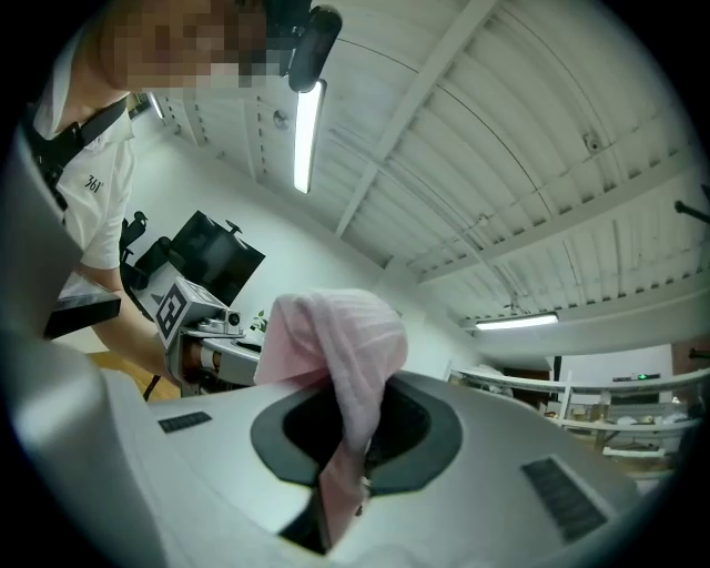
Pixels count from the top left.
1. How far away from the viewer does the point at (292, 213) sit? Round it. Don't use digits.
Two hundred thirty-nine centimetres
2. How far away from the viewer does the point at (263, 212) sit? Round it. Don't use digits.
Two hundred twenty-three centimetres
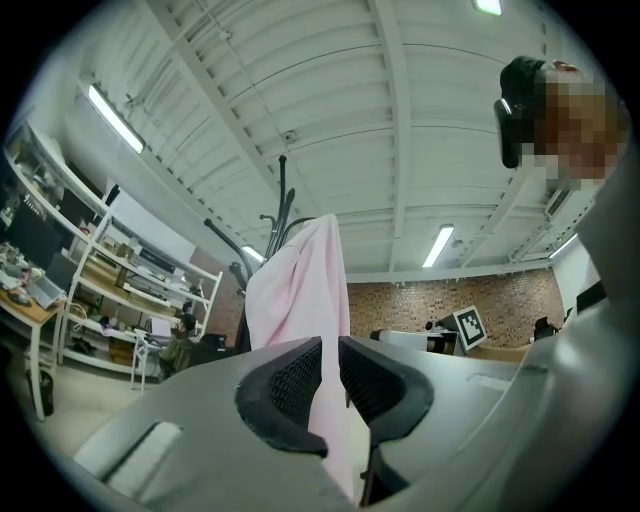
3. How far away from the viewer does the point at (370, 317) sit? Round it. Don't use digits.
Two hundred eighty-six centimetres
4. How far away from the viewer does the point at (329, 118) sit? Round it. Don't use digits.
One hundred seven centimetres
